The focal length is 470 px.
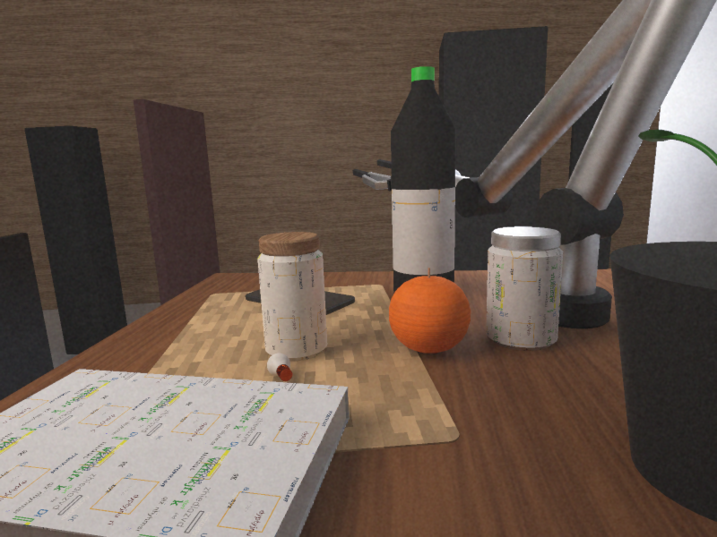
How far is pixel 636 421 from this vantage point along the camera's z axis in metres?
0.284

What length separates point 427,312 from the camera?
443 mm

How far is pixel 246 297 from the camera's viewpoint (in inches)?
27.10

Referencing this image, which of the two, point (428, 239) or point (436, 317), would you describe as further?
point (428, 239)

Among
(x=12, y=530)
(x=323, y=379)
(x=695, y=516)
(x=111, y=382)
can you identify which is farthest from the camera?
(x=323, y=379)

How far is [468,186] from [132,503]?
2.094ft

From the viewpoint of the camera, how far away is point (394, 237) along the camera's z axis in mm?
663

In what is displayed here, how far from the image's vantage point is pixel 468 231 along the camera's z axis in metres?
2.215

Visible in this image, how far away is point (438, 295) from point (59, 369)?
1.272ft

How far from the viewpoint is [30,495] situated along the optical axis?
0.821ft

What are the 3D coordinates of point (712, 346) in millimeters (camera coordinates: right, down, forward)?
(169, 37, 226)

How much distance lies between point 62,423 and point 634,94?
550 mm

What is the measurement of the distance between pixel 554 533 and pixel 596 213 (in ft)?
1.199

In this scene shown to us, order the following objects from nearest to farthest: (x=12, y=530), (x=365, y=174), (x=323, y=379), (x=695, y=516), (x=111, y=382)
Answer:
(x=12, y=530)
(x=695, y=516)
(x=111, y=382)
(x=323, y=379)
(x=365, y=174)

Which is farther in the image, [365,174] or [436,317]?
[365,174]

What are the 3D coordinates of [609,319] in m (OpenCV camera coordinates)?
(0.288, 0.058, 0.544)

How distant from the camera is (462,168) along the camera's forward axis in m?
2.153

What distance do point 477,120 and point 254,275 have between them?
1.588m

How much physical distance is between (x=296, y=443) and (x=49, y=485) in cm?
13.4

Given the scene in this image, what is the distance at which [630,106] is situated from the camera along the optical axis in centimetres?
45.2

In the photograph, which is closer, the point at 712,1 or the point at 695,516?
the point at 695,516

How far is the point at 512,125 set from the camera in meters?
2.090

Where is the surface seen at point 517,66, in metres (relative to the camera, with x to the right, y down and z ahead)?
(0.685, -0.871, 2.034)
